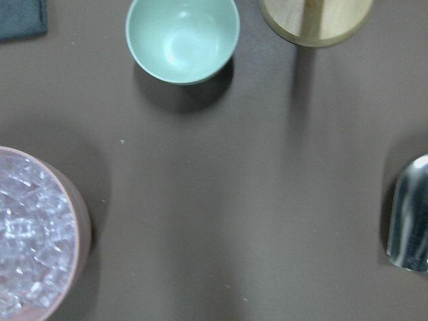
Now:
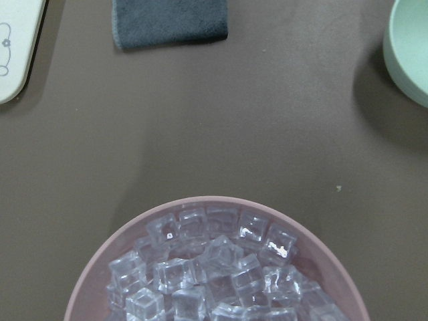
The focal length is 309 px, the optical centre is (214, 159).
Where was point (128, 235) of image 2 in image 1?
out of view
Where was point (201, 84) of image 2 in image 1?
[28, 71]
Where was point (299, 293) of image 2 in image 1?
[61, 208]
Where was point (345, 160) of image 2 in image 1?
[127, 122]
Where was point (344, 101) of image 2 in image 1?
[127, 79]
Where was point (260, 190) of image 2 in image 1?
[69, 147]
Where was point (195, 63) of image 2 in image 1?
[24, 54]
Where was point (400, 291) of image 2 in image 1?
[160, 210]
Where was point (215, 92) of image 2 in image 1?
[38, 76]
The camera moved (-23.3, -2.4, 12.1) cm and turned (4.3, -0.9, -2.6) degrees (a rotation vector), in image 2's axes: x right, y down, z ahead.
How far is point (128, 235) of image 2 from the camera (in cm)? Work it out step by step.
In image 1: out of view, so can't triangulate
Estimated depth ~ 21.7 cm
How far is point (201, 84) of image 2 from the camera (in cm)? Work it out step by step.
In image 1: (28, 71)
Lens distortion: small
With the camera's turn undone = (28, 71) rotated by (-4.3, 0.9, 2.6) degrees = (42, 88)
Shift in x = 42 - 201 = -159 px
Pixels from centre = 42 - 214 = -172 px
Depth = (focal length * move right - pixels from centre * move ahead) / shift = (309 * (-23.3) - (-172) * 12.1) / (-159) = (-7199.7 - (-2081.2)) / (-159) = -5118.5 / (-159) = 32.2 cm
